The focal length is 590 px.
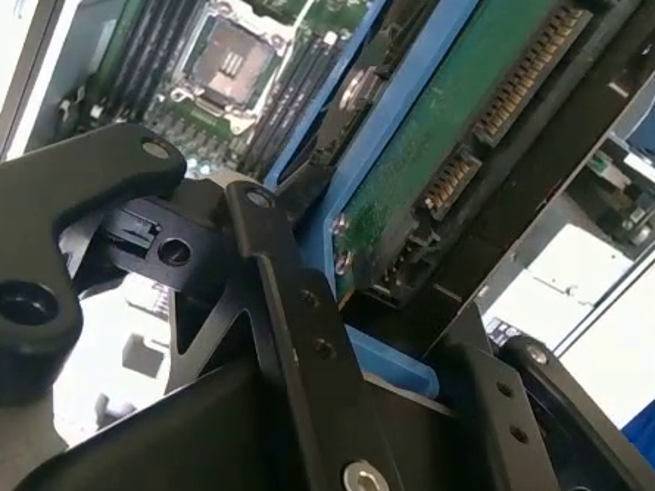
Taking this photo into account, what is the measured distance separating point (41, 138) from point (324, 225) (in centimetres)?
34.6

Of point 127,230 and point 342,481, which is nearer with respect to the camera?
point 342,481

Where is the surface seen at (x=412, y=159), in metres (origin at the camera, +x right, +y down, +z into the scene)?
(0.018, -0.018, 0.120)

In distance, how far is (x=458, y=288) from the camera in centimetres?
11.3

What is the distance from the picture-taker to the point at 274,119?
49.9 cm

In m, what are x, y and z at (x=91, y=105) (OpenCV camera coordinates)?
(-0.196, -0.117, 0.482)

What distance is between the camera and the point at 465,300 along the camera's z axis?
0.113 metres

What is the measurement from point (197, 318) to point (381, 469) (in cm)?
5.4

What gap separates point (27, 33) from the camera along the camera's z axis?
32.1 cm

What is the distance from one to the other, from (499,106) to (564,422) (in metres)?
0.060

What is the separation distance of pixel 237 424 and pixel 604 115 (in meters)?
0.078

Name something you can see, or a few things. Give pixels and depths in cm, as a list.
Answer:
- disk (480,130): 10.5 cm

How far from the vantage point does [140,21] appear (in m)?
0.458

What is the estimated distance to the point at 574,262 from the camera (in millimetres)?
403

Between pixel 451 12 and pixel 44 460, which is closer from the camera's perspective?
pixel 44 460

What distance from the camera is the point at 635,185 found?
42.3cm

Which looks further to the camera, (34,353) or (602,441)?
(602,441)

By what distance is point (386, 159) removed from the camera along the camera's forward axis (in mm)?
131
